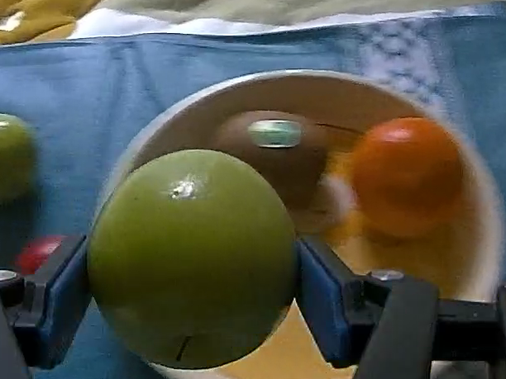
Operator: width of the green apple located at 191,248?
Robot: Approximately 4.2 cm.
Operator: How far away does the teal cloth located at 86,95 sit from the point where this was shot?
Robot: Approximately 41.3 cm.
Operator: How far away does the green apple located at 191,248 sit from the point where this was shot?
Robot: Depth: 11.4 cm.
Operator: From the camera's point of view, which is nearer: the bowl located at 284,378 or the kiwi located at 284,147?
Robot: It looks like the bowl is nearer.
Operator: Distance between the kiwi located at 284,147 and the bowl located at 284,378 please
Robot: Around 11.5 cm, point to point.
